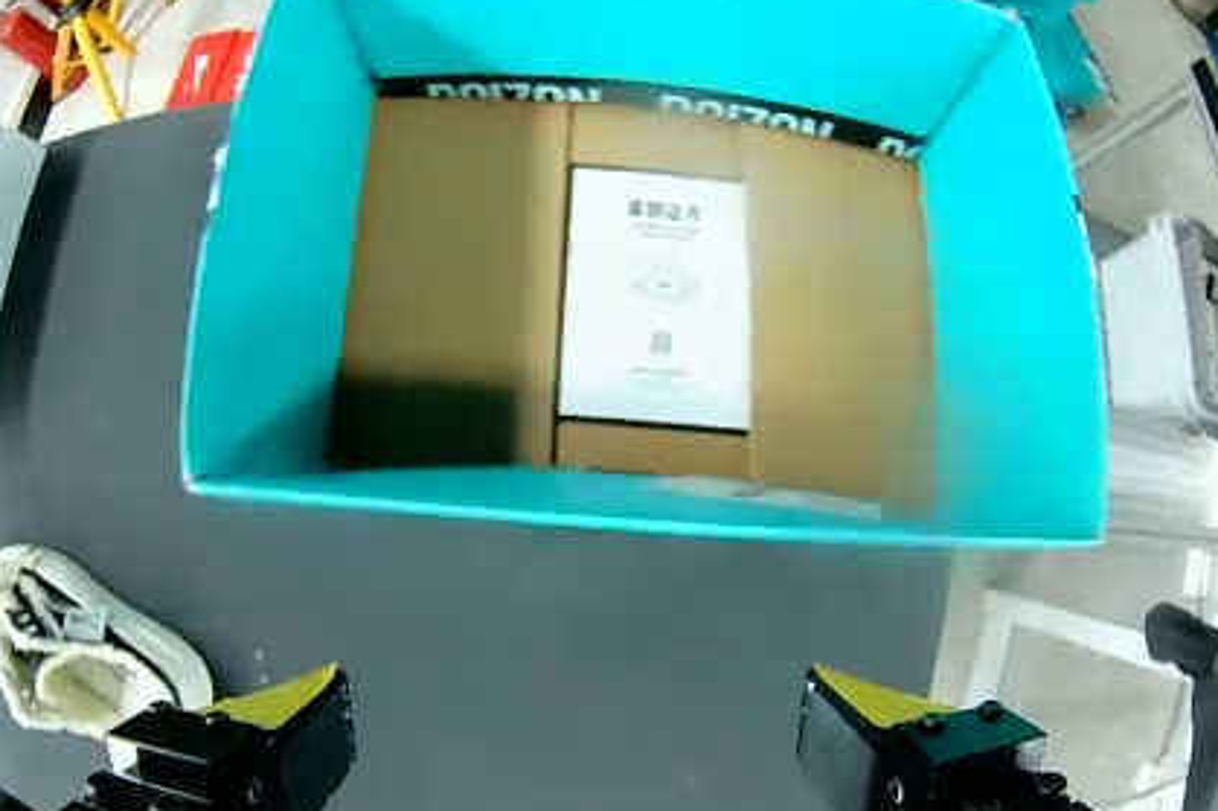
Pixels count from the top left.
Query: From the camera's view, the space between the sneaker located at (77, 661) and the shoebox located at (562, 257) lies on which side of the sneaker, right or left?
Result: right
Query: Would a person facing the camera see the sneaker to the right of the shoebox?
Result: yes
